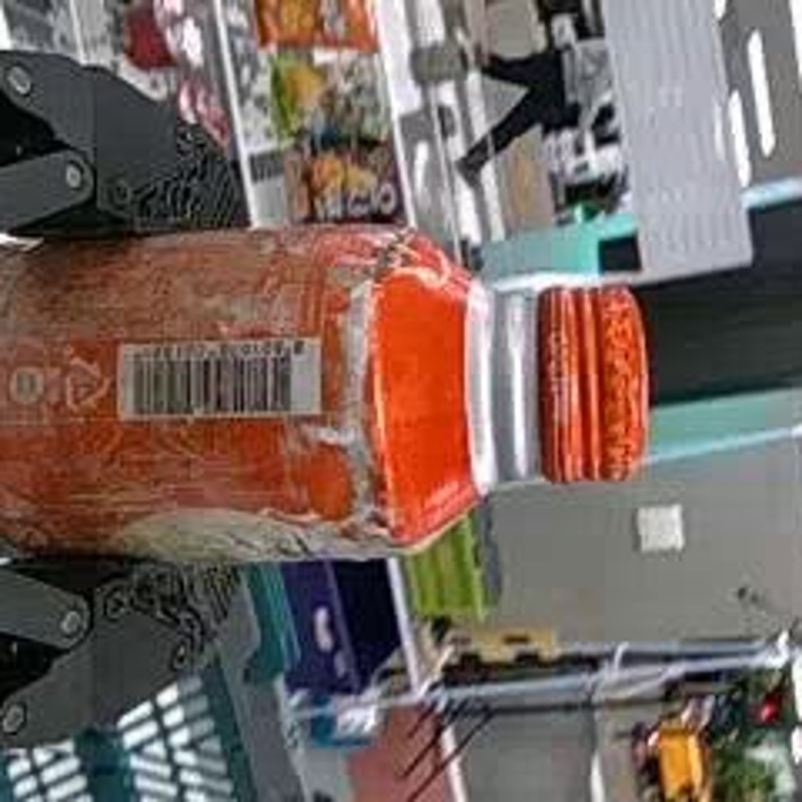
Before I go further, how long is the ribbed red cap located at (593, 325)? Give it in cm. Format: JSON
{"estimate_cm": 3.6}
What's the grasp width for the ribbed red cap located at (593, 325)? Give it in cm. Format: JSON
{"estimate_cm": 2.0}
What is the direct line distance between the ribbed red cap located at (593, 325) and the bottle located at (228, 395)? Give it in cm. Format: JSON
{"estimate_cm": 6.5}
